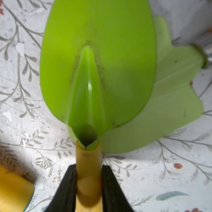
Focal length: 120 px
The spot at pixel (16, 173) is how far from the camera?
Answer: 11.0 centimeters
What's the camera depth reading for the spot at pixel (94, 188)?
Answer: 7.9 centimeters
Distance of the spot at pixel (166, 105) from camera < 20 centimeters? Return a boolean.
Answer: true
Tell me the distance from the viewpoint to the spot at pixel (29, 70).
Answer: 8.5 centimeters
